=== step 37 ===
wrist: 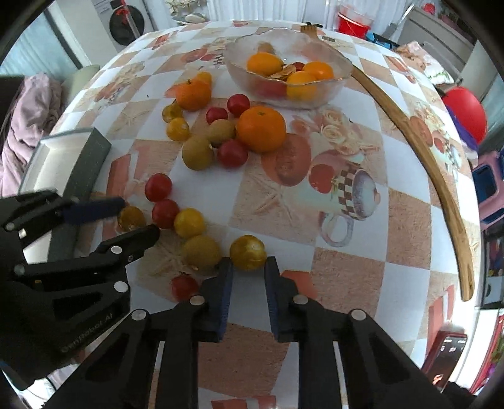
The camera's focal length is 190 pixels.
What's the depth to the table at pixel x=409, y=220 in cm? ~12.9 cm
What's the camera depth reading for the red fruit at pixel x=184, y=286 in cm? ~11.5 cm
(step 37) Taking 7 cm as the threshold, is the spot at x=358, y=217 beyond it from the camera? Yes
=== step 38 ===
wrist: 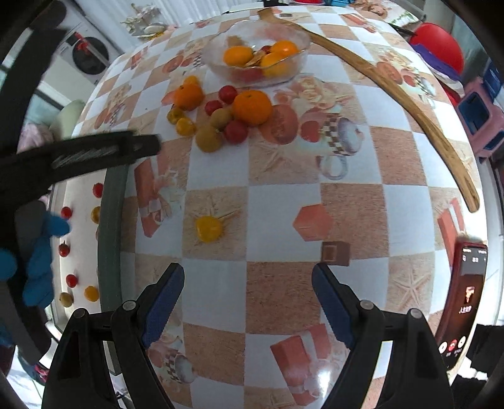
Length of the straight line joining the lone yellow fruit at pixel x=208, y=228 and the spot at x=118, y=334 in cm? ~11.5 cm
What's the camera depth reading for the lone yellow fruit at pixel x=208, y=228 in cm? ~15.9 cm
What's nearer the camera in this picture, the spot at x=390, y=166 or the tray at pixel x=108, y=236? The spot at x=390, y=166
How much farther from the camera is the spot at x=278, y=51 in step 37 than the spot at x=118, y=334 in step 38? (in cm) 13.4 cm
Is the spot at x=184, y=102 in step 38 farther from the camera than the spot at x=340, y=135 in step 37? Yes
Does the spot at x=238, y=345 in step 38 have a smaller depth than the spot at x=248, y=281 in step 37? No
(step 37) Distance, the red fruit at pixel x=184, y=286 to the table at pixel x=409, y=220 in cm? ~19.1 cm
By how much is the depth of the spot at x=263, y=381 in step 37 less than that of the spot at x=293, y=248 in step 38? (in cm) 5.2 cm
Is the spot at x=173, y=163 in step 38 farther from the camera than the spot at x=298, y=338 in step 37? Yes
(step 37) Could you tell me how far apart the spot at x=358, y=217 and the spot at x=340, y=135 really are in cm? ~8.0 cm
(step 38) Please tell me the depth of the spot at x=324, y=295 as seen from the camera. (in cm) ~8.8 cm
